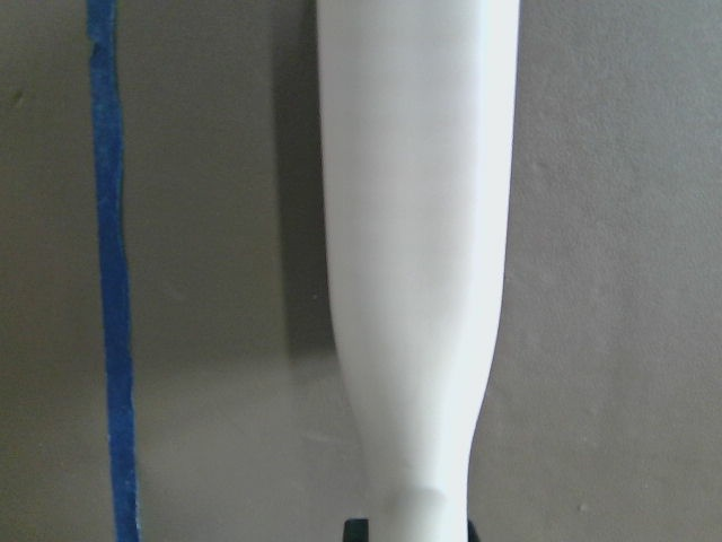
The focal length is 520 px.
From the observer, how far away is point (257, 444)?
19.1 centimetres

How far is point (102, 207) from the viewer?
6.88 inches

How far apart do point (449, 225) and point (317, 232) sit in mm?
68

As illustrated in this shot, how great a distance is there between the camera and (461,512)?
0.110 m

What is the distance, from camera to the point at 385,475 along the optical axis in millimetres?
111

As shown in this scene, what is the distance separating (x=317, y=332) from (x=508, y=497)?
0.093 metres

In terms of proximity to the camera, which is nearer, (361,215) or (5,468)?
(361,215)

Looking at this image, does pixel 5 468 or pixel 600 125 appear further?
pixel 5 468

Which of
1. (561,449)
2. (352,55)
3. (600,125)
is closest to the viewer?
(352,55)

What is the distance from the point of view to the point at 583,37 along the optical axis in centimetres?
15.8

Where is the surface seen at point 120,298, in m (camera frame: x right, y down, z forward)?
(-0.084, 0.010, 0.181)

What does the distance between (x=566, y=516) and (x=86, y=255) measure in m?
0.196

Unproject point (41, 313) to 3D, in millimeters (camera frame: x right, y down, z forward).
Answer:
(-113, 16, 184)

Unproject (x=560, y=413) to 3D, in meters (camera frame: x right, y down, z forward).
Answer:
(0.070, 0.051, 0.184)

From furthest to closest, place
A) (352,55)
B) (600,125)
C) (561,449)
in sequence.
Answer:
1. (561,449)
2. (600,125)
3. (352,55)

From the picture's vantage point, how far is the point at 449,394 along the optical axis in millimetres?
110

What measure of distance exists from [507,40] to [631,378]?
0.405ft

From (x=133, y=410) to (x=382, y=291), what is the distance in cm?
12.5

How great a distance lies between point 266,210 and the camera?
6.81 inches

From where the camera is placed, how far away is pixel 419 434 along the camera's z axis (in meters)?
0.108

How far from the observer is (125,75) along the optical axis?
166 mm

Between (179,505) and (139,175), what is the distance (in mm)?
123

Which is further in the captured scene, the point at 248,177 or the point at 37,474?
the point at 37,474
